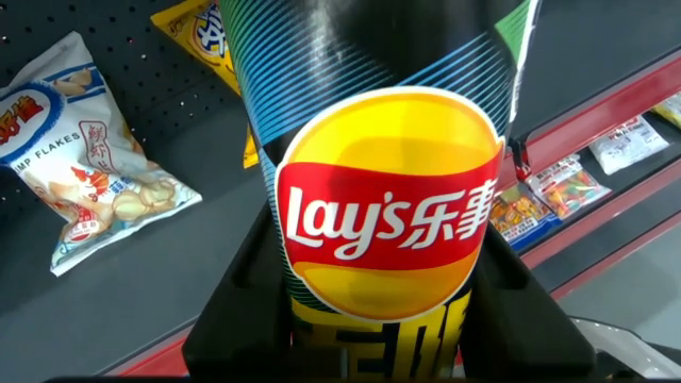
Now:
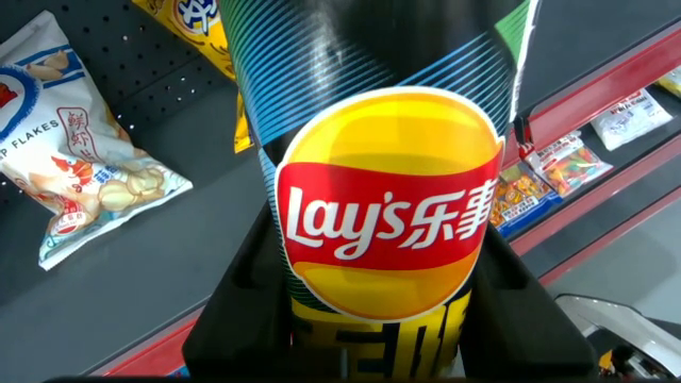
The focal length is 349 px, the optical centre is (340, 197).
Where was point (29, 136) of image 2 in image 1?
[51, 147]
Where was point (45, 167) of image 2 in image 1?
[64, 177]
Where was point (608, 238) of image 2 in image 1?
[608, 261]
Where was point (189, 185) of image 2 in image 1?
[199, 198]
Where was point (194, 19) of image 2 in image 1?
[211, 42]
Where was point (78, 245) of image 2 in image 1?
[89, 252]
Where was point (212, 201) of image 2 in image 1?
[220, 214]
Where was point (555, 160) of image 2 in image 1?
[555, 182]
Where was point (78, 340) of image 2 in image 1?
[85, 346]
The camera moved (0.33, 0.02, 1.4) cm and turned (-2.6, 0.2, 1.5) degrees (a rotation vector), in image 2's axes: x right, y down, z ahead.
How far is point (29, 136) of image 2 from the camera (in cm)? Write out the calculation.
Same point in image 1: (51, 147)
Lens distortion: small
Without the rotation = (51, 147) rotated by (2.6, -0.2, -1.5) degrees = (45, 138)
Disparity in x = 45 - 29 = 16 px
Pixels from centre = 45 - 340 = -295 px
Depth = (focal length · move right - pixels from centre · move ahead) / disparity = (349 · 0.33 - (-295) · 1.4) / 16 = (115.17 - (-413)) / 16 = 528.17 / 16 = 33.0 cm
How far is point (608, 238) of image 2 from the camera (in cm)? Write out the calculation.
Same point in image 1: (608, 261)
Lens distortion: small
Without the rotation = (608, 261) rotated by (2.6, -0.2, -1.5) degrees = (606, 238)
Disparity in x = 606 - 608 = -2 px, too small to triangulate
Depth ≈ 97.6 cm
